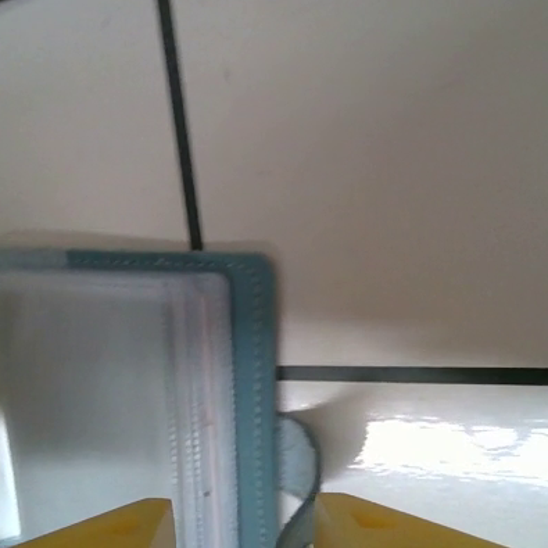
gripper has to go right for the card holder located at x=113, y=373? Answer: No.
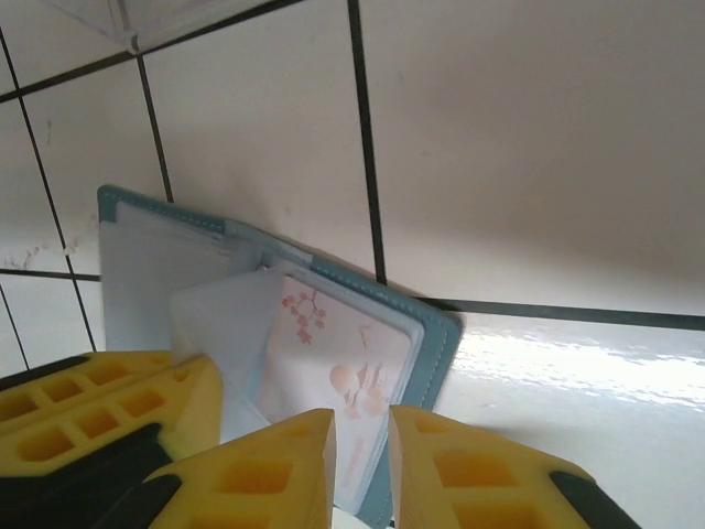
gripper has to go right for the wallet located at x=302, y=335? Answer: No.
